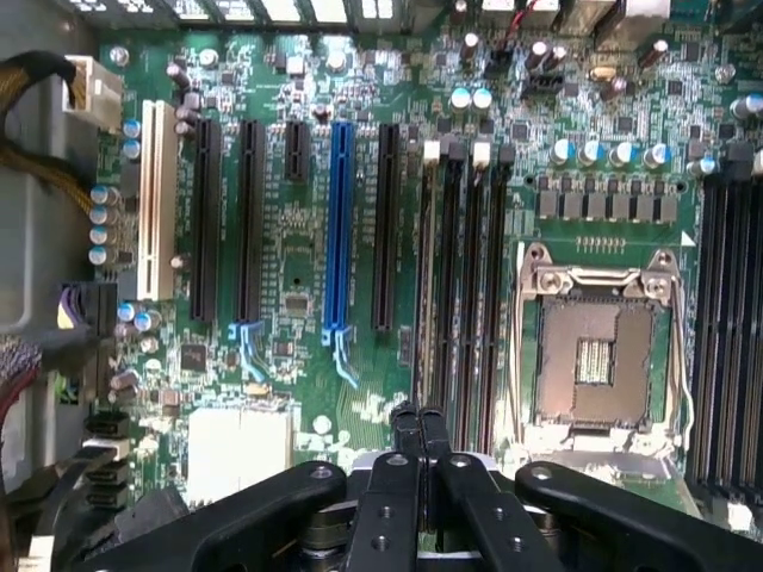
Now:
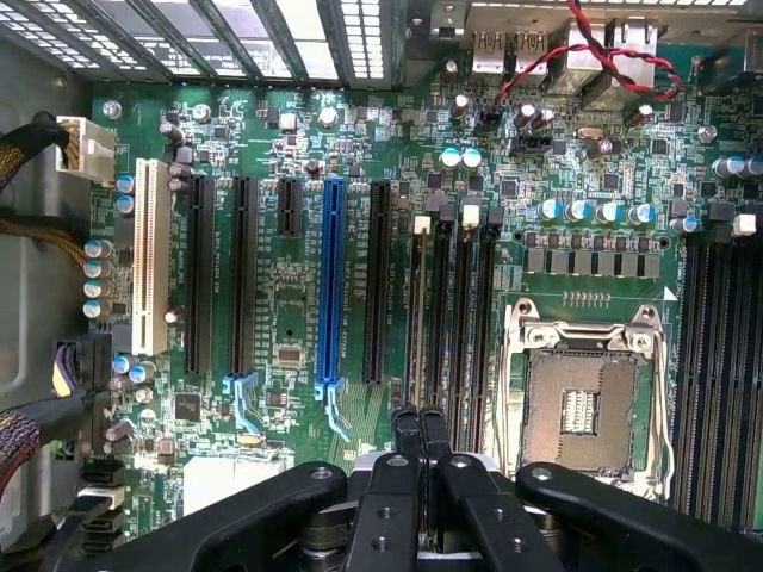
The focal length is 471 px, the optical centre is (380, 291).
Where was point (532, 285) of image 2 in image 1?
[544, 230]
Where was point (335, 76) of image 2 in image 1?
[344, 19]
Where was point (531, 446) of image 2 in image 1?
[544, 396]
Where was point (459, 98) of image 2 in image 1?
[469, 37]
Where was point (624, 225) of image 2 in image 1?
[639, 168]
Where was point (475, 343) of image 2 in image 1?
[486, 291]
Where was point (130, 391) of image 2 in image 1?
[135, 341]
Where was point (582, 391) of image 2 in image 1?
[597, 339]
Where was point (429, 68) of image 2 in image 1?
[438, 12]
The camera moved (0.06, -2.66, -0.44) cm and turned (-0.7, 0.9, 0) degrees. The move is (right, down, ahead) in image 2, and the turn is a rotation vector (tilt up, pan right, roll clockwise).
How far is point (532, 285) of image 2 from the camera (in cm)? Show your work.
Match in image 1: (544, 230)
Lens distortion: small
Without the rotation = (544, 230) rotated by (0.7, -0.9, 0) degrees = (536, 224)
Disparity in y = 224 − 285 = -61 px
Pixels from centre = 224 − 291 = -67 px
Depth = (focal length × move down − pixels from centre × move ahead) / disparity = (471 × (-2.66) − (-67) × (-0.44)) / (-61) = (-1252.86 − 29.48) / (-61) = -1282.34 / (-61) = 21.0 cm
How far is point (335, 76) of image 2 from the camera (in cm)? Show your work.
Match in image 1: (344, 19)
Lens distortion: small
Without the rotation = (344, 19) rotated by (0.7, -0.9, 0) degrees = (336, 11)
Disparity in y = 11 − 76 = -65 px
Pixels from centre = 11 − 291 = -280 px
Depth = (focal length × move down − pixels from centre × move ahead) / disparity = (471 × (-2.66) − (-280) × (-0.44)) / (-65) = (-1252.86 − 123.2) / (-65) = -1376.06 / (-65) = 21.2 cm
